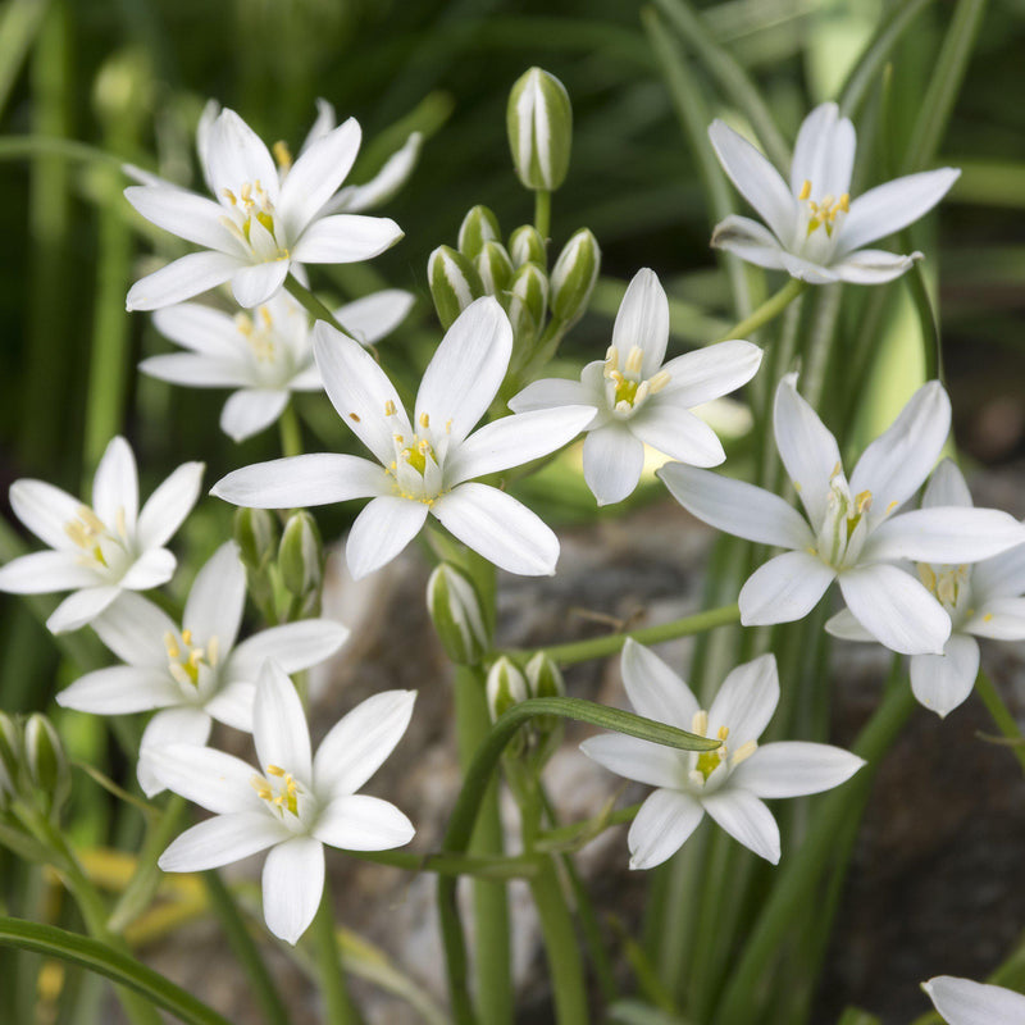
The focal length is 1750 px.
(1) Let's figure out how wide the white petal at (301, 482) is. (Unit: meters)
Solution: 0.005 meters.
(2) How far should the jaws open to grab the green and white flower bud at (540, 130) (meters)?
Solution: 0.007 meters.
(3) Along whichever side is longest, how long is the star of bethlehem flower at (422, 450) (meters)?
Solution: 0.040 meters.
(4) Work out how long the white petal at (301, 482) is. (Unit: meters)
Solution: 0.018 meters.
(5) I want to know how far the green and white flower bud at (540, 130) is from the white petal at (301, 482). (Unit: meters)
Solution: 0.054 meters.
